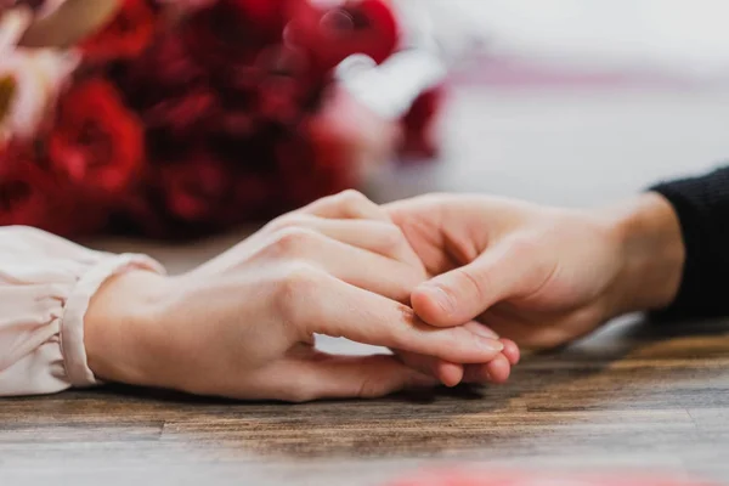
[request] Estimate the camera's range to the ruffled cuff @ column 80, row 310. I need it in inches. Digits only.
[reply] 26.2
